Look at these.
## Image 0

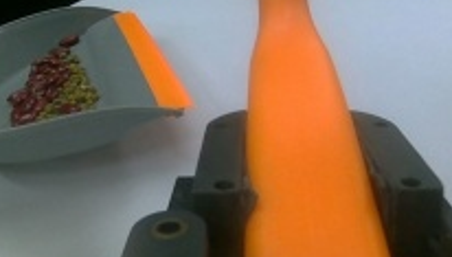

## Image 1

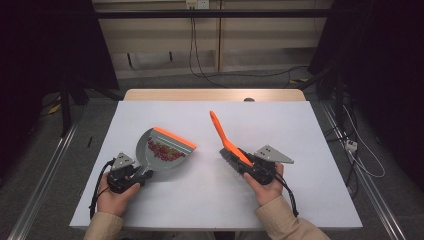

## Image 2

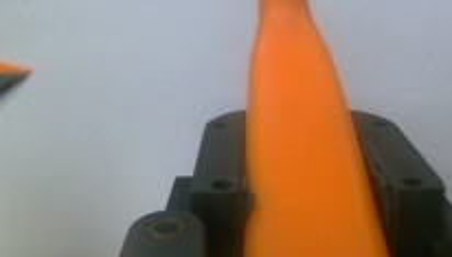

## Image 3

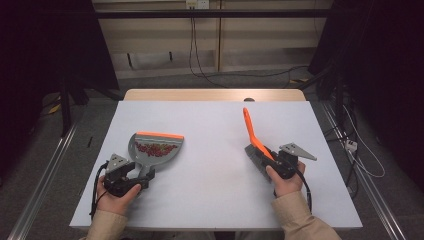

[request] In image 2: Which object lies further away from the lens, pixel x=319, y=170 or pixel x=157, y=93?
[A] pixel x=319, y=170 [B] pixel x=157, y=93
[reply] B
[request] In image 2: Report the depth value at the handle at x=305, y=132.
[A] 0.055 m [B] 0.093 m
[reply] B
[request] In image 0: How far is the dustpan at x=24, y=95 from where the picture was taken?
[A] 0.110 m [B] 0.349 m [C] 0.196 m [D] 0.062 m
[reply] B
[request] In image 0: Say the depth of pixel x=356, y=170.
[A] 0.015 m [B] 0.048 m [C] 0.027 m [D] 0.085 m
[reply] D
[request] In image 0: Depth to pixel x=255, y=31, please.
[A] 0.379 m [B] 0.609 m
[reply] A
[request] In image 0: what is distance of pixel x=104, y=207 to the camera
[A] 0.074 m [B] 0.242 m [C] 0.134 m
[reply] B
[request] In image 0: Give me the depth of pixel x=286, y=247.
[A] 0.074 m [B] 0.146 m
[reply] A
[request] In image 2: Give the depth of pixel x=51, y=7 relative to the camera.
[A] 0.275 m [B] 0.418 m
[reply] B
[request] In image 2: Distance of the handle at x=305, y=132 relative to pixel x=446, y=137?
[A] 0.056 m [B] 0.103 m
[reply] B
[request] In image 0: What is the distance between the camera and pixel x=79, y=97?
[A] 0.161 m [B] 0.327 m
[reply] B
